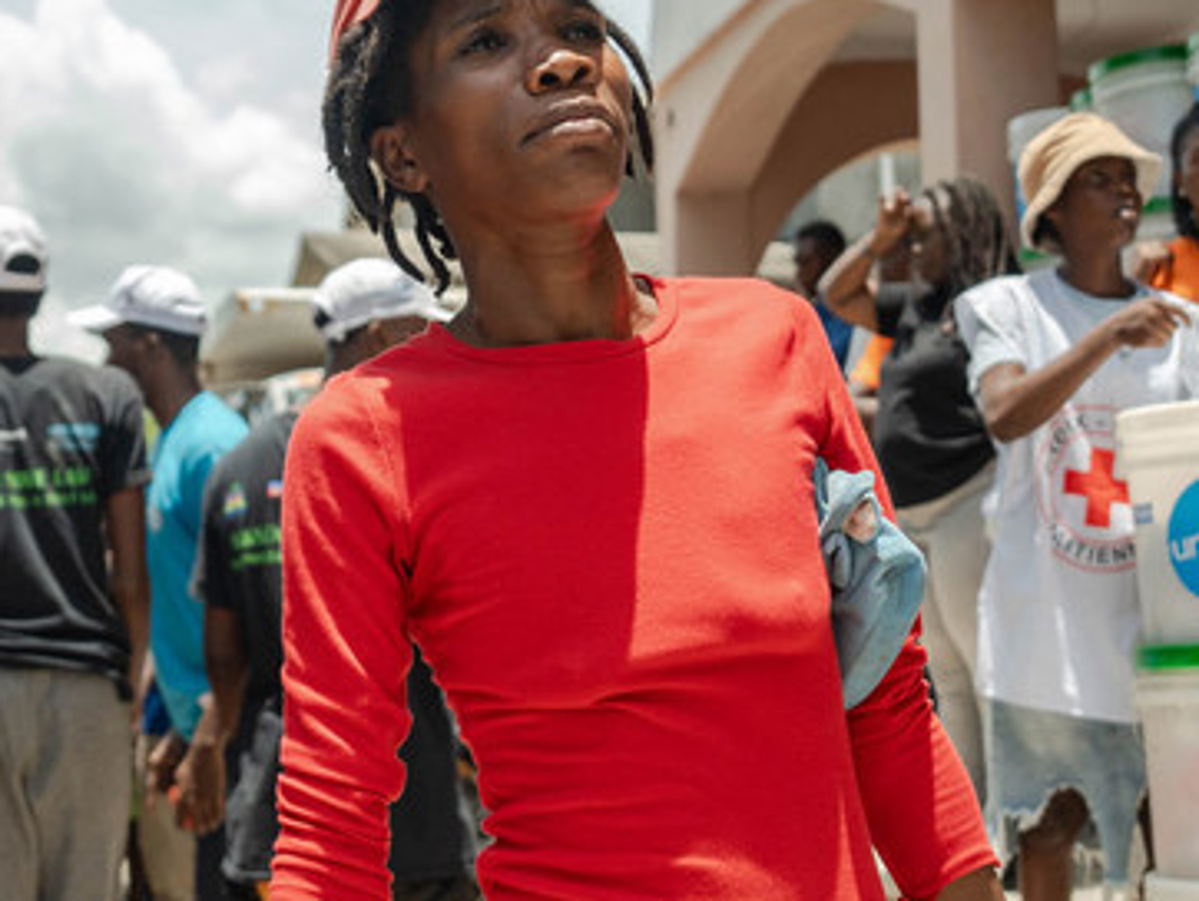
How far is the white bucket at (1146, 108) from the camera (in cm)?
604.3
